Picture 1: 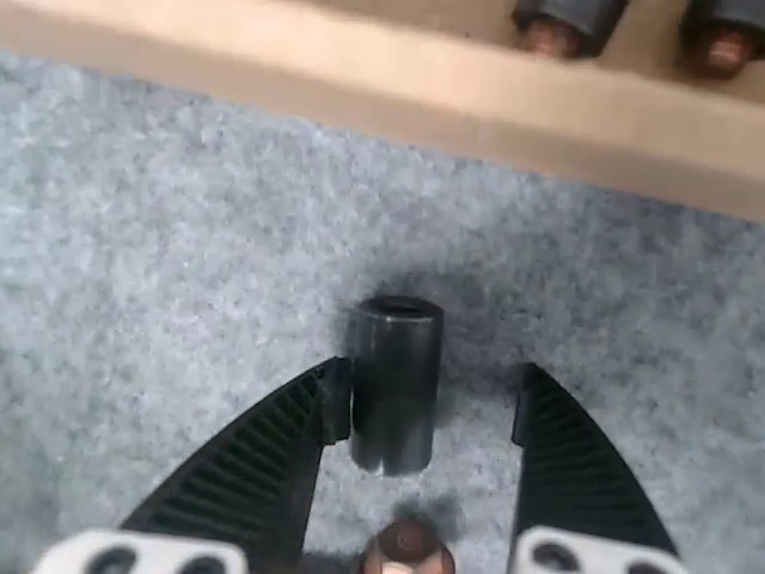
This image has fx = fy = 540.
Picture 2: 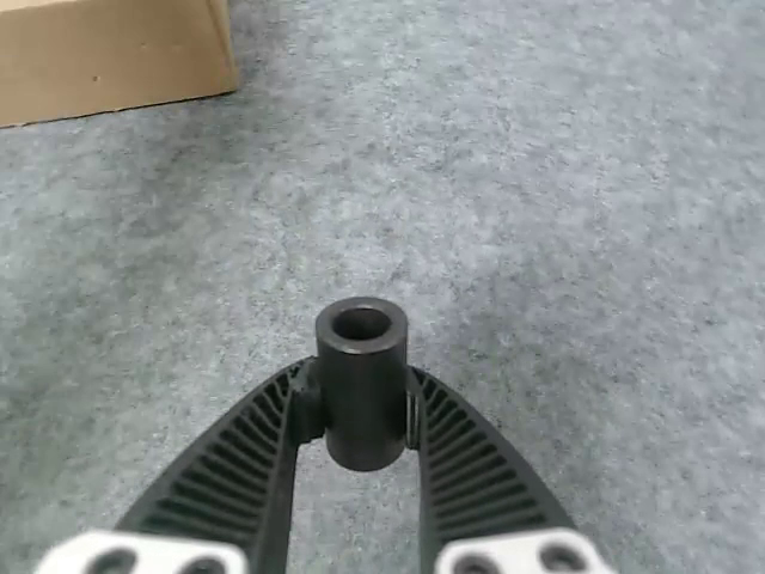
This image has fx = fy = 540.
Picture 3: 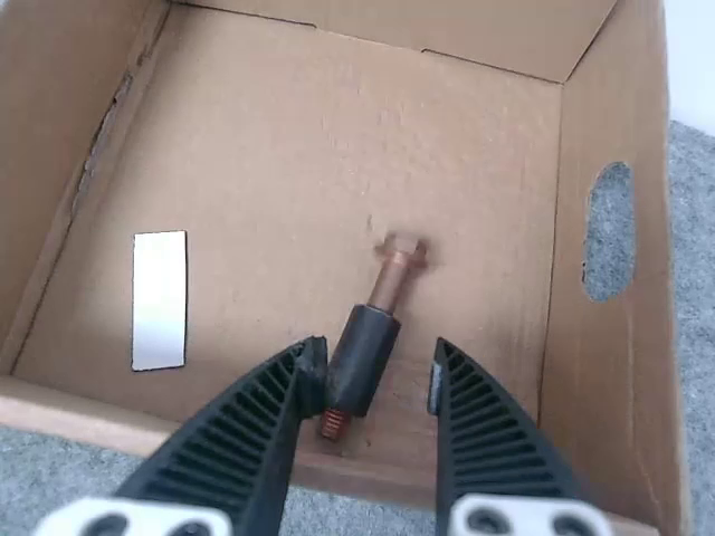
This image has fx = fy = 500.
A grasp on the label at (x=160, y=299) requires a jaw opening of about 1.9 cm.
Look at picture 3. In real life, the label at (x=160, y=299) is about 5.0 cm long.
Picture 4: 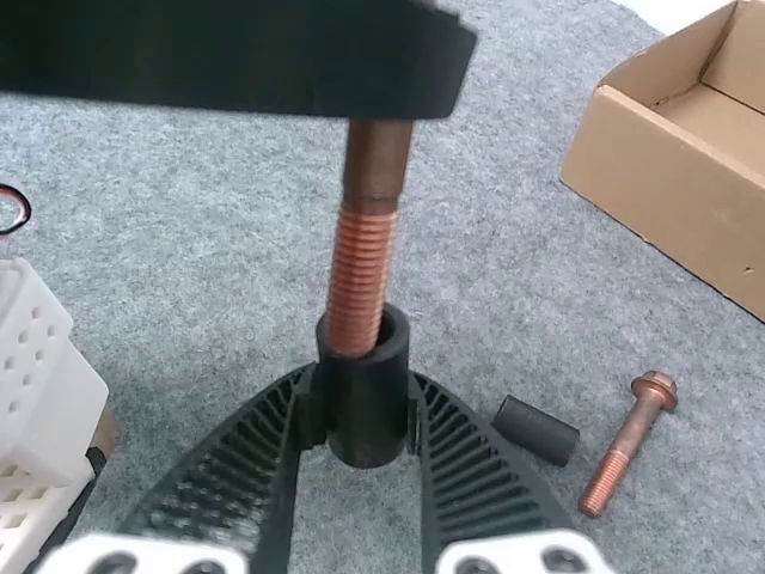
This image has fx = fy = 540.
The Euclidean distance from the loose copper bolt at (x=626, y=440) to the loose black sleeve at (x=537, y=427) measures 4.2 cm.
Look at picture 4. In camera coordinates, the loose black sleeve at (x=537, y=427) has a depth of 22.9 cm.
